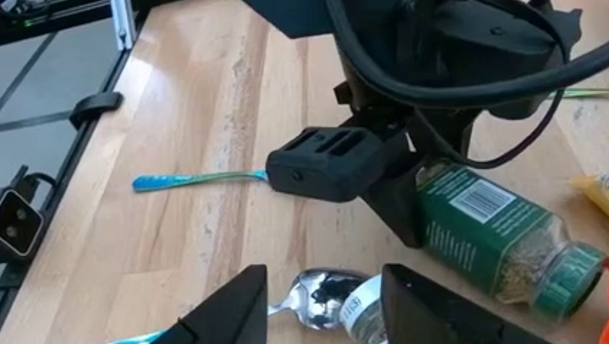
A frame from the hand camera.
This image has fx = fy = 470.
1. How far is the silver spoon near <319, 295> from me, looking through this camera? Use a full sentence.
The silver spoon near <319, 295> appears at a camera distance of 272 millimeters.
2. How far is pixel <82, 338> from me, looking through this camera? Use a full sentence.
Pixel <82, 338> appears at a camera distance of 305 millimeters.
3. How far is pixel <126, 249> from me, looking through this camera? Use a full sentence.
Pixel <126, 249> appears at a camera distance of 355 millimeters.
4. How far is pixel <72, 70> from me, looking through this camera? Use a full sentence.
Pixel <72, 70> appears at a camera distance of 2558 millimeters.
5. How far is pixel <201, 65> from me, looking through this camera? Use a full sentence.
Pixel <201, 65> appears at a camera distance of 529 millimeters.
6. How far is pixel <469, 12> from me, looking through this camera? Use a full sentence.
Pixel <469, 12> appears at a camera distance of 231 millimeters.
